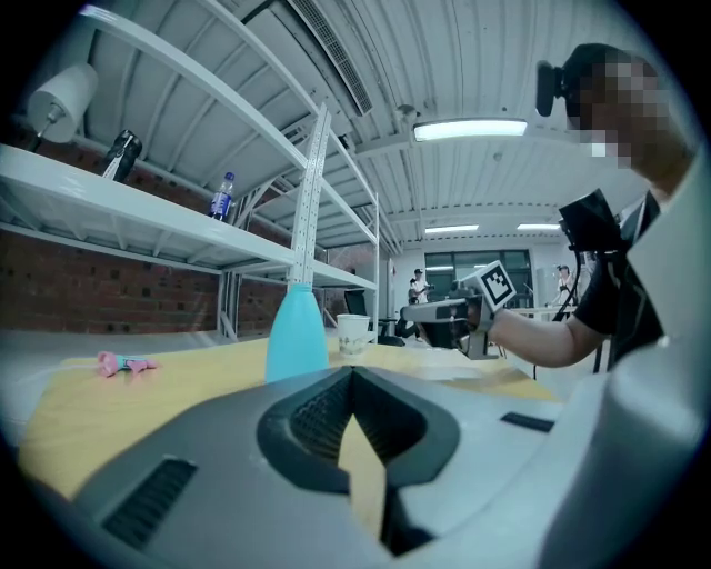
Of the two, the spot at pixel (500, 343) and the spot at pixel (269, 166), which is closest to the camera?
the spot at pixel (500, 343)
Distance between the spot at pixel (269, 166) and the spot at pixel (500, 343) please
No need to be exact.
97 cm
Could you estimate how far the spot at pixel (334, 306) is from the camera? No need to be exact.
208 cm
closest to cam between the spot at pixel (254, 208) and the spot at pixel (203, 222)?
the spot at pixel (203, 222)
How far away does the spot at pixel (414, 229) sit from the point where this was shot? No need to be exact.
421 cm
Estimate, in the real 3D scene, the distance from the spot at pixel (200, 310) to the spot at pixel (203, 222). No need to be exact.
73 cm
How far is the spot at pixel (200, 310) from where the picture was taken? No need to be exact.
73 cm
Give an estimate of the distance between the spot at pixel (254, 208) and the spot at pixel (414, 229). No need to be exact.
409 cm
